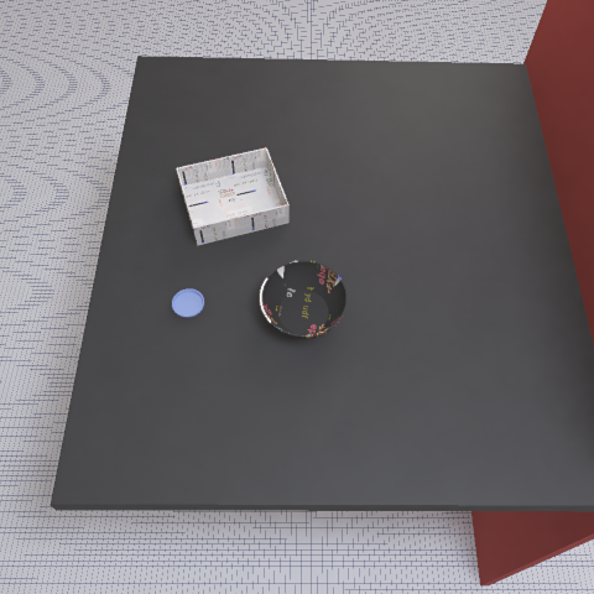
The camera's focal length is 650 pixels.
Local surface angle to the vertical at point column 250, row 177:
88 degrees
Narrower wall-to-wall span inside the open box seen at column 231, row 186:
12.7cm
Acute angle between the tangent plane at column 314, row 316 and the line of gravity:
90 degrees
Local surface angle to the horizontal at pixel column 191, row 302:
0 degrees
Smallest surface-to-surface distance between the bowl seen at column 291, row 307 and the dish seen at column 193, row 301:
9.8cm
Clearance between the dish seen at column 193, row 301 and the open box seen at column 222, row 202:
8.9cm
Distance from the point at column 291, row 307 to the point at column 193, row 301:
15.5cm
